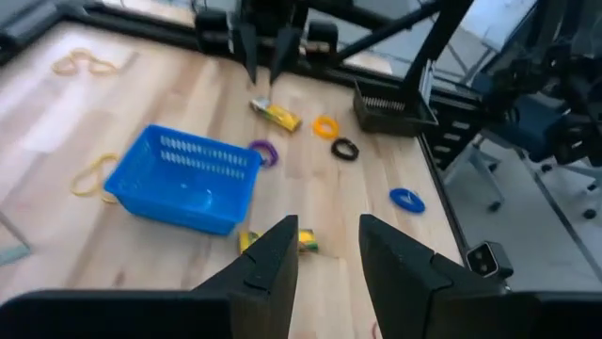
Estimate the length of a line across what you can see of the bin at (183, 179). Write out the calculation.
True size: about 11.6 cm
Opposite edges: (171, 223), (193, 134)
Apparent size = sqrt((193 - 171)^2 + (223 - 134)^2) = 92 px
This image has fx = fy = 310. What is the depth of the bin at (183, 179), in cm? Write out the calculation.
Depth = focal length * true size / apparent size = 310 * 11.6 / 92 = 39.1 cm
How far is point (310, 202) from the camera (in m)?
0.45
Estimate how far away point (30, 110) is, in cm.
42.5
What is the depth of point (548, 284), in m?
1.59
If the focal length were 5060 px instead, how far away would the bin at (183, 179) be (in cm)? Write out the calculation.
Depth = focal length * true size / apparent size = 5060 * 11.6 / 92 = 638.0 cm
